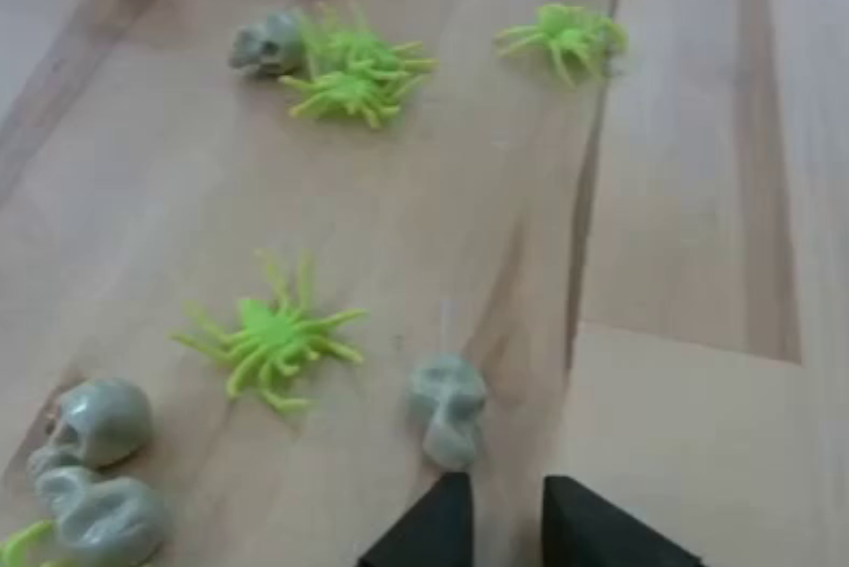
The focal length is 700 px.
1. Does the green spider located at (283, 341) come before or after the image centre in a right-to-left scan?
after
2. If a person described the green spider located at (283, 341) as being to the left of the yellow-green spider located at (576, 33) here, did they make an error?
no
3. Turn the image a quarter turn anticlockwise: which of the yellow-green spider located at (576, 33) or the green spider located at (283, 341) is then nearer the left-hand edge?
the yellow-green spider
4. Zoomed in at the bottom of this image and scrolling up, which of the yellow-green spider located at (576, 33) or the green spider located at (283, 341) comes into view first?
the green spider
